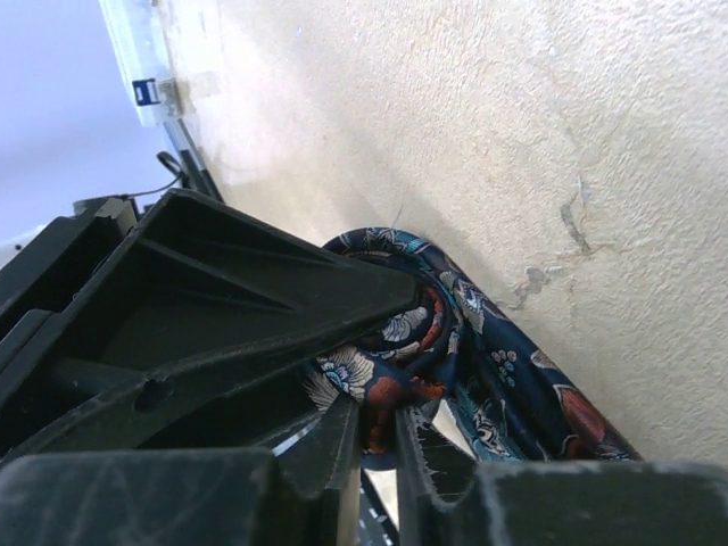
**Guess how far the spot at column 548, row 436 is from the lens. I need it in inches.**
Maybe 4.8 inches.

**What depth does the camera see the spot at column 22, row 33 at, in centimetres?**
62.7 centimetres or so.

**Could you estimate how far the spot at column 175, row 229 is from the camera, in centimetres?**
Close to 14.9 centimetres.

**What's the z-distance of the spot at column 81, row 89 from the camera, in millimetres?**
Roughly 702 millimetres.

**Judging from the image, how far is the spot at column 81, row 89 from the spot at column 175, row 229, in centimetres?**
Best guess: 69.1 centimetres.

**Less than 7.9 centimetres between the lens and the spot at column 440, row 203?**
No.

